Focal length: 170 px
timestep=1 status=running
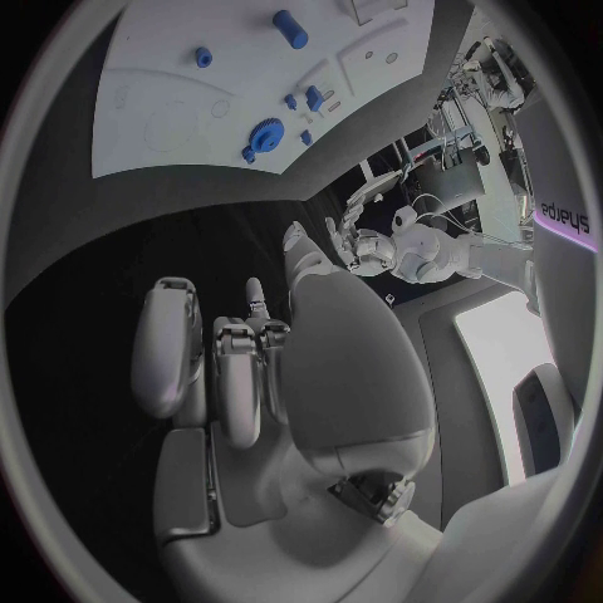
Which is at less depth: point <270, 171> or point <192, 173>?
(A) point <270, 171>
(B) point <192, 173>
B
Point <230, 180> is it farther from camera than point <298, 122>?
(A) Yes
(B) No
A
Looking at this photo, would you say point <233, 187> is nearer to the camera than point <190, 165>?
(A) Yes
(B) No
B
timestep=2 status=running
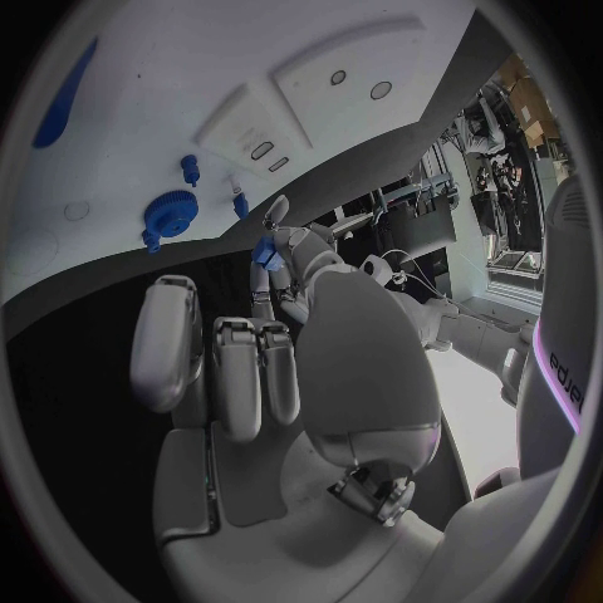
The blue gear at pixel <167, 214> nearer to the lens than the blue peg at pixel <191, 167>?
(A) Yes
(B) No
B
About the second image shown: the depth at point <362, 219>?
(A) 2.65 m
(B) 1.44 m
B
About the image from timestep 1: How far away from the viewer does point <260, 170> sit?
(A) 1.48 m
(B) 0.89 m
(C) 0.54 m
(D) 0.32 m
D
